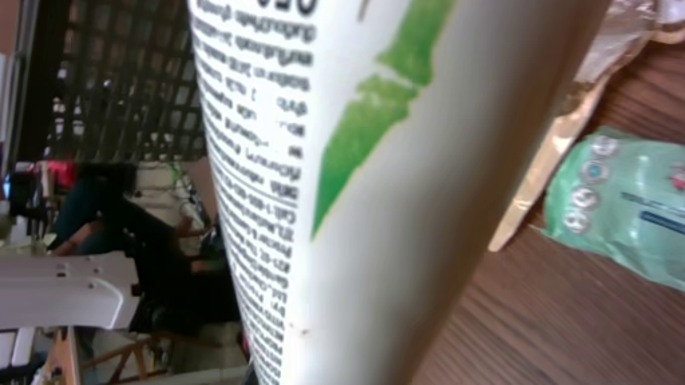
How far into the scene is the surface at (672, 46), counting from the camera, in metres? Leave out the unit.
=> 0.251
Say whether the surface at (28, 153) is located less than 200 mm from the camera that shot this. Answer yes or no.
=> no
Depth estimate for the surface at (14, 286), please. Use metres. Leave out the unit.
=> 0.358
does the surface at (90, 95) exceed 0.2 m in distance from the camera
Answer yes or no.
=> yes
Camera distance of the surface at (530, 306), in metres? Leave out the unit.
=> 0.296
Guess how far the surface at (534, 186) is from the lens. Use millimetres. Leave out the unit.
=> 279
